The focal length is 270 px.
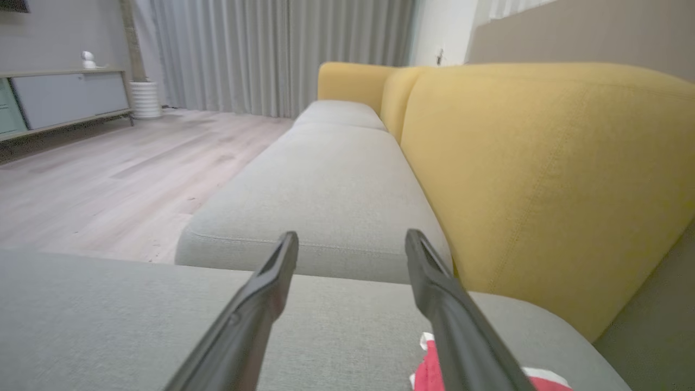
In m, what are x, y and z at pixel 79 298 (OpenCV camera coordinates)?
(-0.308, 0.093, 0.294)

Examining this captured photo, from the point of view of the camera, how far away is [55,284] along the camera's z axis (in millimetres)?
310

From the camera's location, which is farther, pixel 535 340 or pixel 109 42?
pixel 109 42

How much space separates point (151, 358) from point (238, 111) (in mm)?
3758

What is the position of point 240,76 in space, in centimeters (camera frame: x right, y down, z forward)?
(-132.4, -173.5, 326.2)

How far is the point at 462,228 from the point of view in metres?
0.568

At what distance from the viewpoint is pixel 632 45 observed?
0.546 metres

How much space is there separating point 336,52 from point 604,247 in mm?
3399

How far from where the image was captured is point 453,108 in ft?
2.351

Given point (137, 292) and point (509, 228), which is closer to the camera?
point (137, 292)

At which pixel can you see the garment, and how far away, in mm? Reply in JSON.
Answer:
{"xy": [429, 371], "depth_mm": 211}

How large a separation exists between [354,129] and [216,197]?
2.855 feet

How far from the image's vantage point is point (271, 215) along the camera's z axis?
0.543 meters

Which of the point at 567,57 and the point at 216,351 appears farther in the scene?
the point at 567,57

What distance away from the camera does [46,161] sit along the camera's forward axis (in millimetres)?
1601

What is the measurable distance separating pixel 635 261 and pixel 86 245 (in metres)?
1.545

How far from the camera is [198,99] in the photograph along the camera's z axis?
3389 mm

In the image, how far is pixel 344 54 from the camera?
3126 millimetres

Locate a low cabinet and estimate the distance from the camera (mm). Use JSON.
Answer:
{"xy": [65, 102], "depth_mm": 1829}
